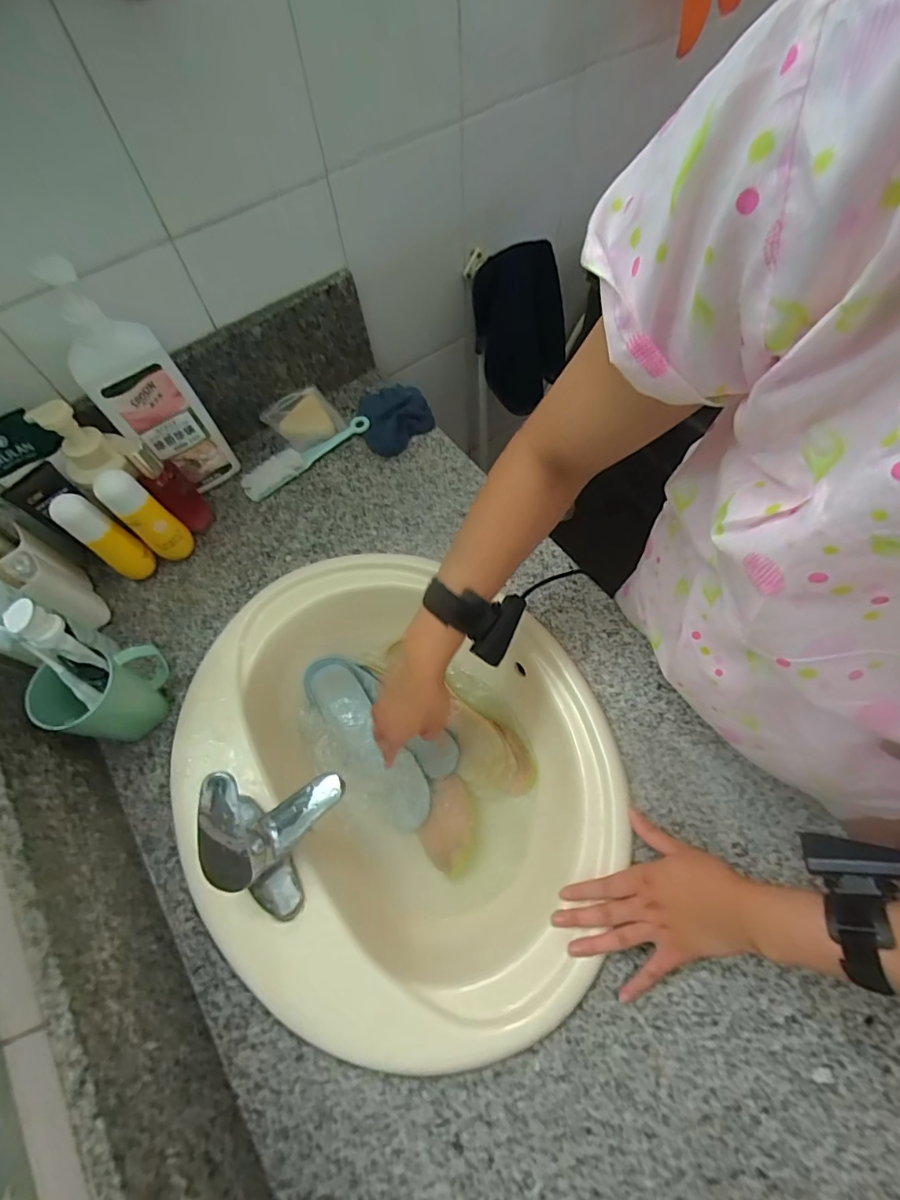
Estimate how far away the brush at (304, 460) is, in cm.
72.6
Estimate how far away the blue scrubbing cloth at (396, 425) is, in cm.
75.0
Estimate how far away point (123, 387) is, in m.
0.566
